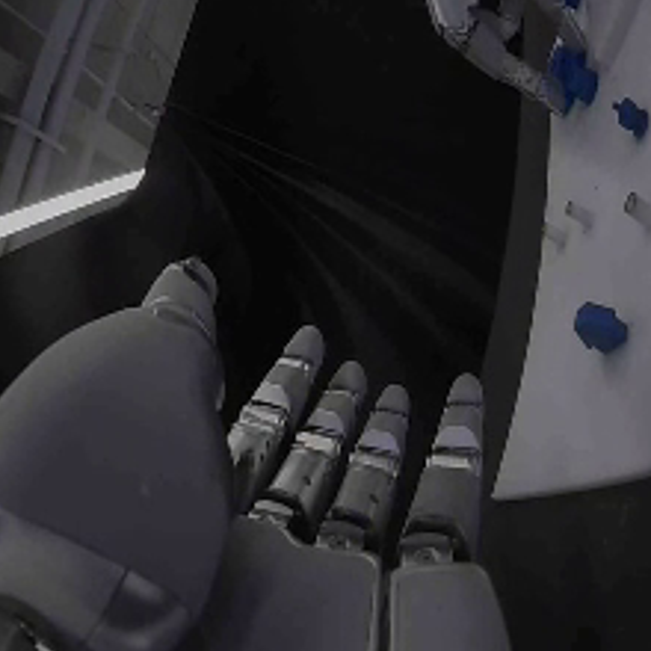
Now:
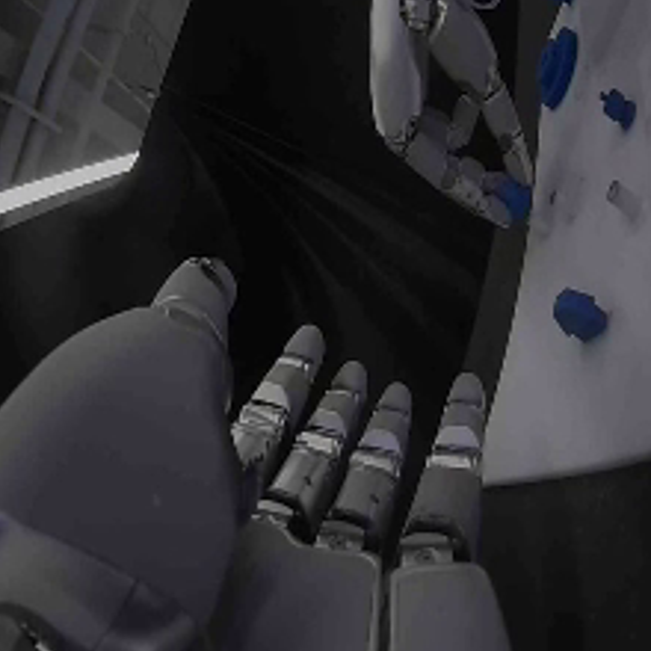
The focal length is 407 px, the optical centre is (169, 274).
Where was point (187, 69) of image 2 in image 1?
[191, 85]
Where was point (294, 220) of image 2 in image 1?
[301, 233]
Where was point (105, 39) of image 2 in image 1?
[107, 58]
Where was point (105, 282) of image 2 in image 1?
[113, 302]
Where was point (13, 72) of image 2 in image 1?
[17, 94]
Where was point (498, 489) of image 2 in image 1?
[517, 503]
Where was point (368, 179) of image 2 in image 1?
[374, 188]
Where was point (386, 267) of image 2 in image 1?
[395, 276]
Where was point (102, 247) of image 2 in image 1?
[109, 266]
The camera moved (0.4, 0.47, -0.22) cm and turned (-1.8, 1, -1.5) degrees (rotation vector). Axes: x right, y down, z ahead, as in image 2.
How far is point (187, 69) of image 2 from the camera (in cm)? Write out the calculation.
Same point in image 1: (191, 85)
Lens distortion: too large to triangulate
Depth ≈ 150.2 cm
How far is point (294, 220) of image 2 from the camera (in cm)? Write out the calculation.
Same point in image 1: (301, 233)
Lens distortion: too large to triangulate
Depth ≈ 112.0 cm
